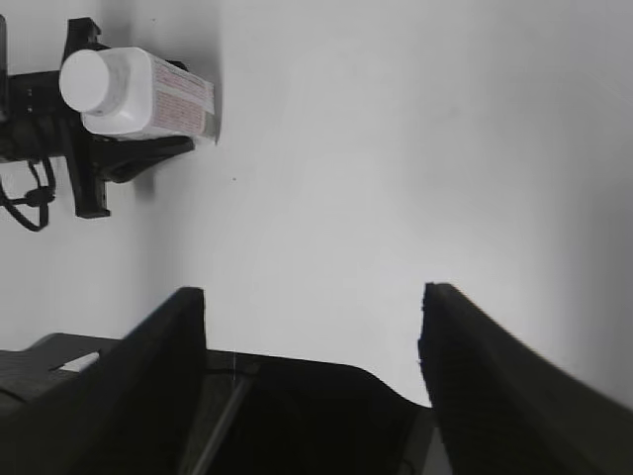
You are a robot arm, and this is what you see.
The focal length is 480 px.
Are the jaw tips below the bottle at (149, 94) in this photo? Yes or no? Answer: Yes.
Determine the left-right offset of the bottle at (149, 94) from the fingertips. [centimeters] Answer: left by 10.4
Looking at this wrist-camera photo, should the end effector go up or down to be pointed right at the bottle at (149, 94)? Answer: up
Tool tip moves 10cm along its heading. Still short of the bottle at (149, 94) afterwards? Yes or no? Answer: Yes.
